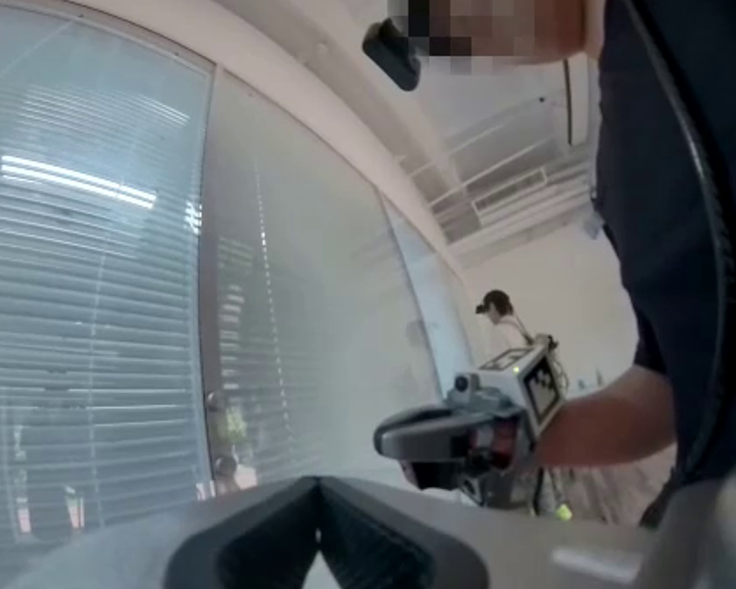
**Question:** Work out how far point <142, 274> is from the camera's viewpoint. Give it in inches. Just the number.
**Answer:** 12.4

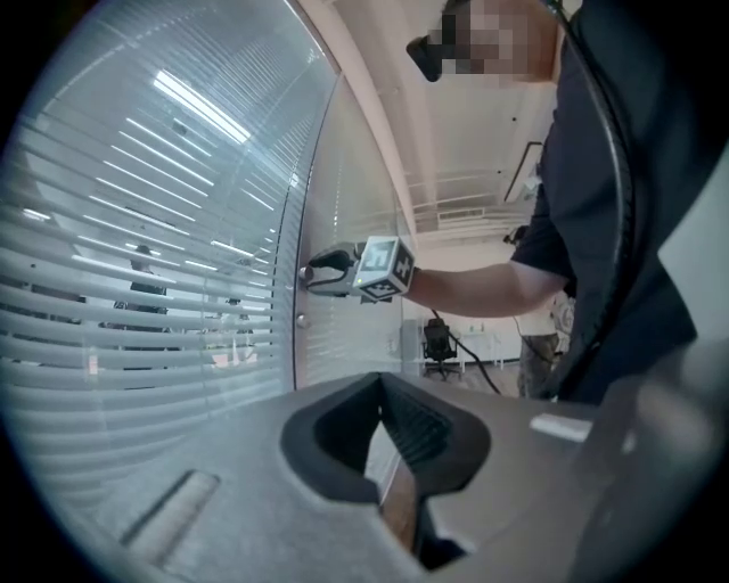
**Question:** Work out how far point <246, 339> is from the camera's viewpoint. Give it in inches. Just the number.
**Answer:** 9.1

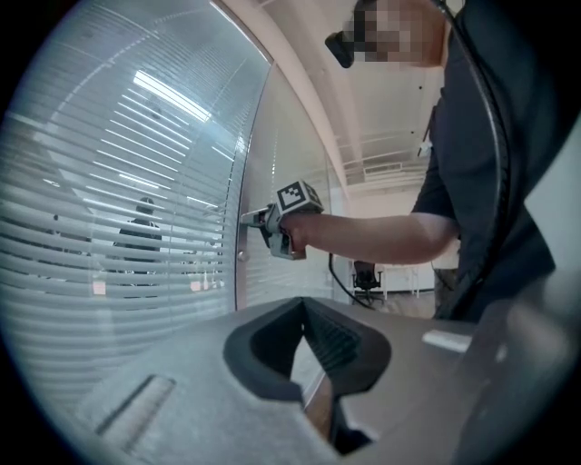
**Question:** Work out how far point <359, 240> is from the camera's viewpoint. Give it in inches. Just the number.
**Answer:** 8.5

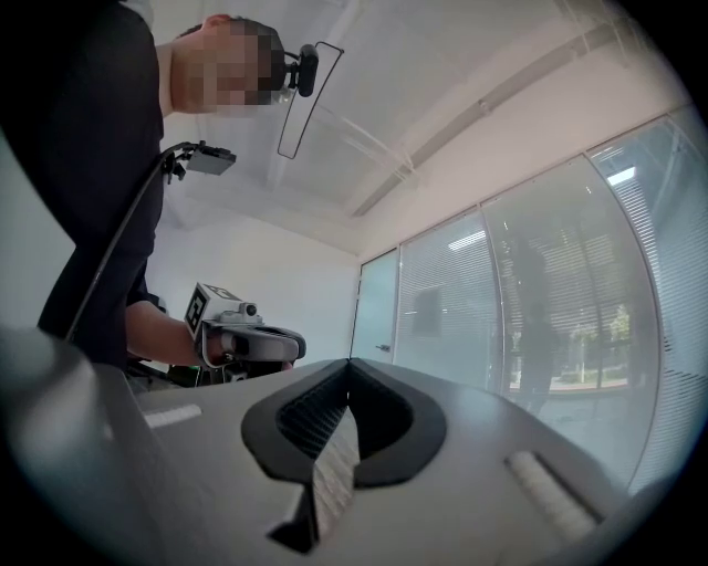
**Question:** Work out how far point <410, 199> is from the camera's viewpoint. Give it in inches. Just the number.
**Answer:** 78.4

